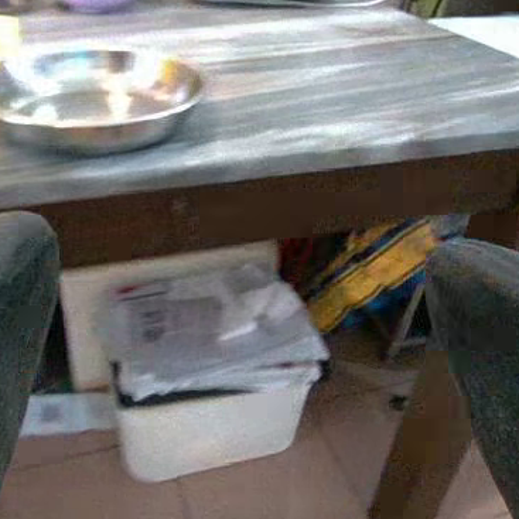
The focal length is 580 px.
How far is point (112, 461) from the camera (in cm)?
98.4
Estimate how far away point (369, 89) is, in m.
0.493
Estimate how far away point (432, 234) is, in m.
0.842
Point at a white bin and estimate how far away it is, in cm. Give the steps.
Position in the image: (185, 437)
Opposite edges: (121, 444), (297, 426)
Size in pixels = √((297 − 121)² + (444 − 426)²) = 177 px
Real size ≈ 29.6 cm
Distance = focal length × real size / size in pixels = 580 × 29.6 / 177 = 97.0 cm
